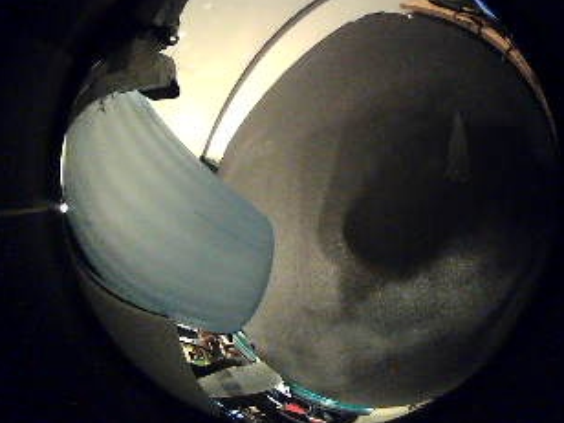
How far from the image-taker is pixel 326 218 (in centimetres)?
13.9

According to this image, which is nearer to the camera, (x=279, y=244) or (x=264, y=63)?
(x=279, y=244)

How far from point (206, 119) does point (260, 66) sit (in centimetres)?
52.9

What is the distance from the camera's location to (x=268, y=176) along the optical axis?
262mm

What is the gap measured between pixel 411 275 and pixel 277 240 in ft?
0.517

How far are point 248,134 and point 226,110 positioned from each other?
0.404 metres

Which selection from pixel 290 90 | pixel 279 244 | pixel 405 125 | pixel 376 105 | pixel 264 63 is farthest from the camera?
pixel 264 63

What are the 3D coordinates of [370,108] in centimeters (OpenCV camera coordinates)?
(9.8, -11.1, 10.7)

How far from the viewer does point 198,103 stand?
0.612 meters

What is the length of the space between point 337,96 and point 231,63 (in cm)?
63.2

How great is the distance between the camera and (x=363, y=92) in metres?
0.114

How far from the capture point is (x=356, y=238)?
0.361 feet

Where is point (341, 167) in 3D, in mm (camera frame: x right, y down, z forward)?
(63, -46, 135)

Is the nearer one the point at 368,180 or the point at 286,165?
the point at 368,180

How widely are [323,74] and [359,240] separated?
0.323m

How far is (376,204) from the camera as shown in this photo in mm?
100

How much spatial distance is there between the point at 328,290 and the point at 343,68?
332mm

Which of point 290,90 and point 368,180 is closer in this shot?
point 368,180

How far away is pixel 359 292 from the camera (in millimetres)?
98

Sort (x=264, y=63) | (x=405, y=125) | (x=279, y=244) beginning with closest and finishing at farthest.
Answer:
1. (x=405, y=125)
2. (x=279, y=244)
3. (x=264, y=63)

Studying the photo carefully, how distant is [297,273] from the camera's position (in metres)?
0.156

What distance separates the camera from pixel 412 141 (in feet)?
0.244

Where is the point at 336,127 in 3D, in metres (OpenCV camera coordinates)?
(0.068, -0.107, 0.149)
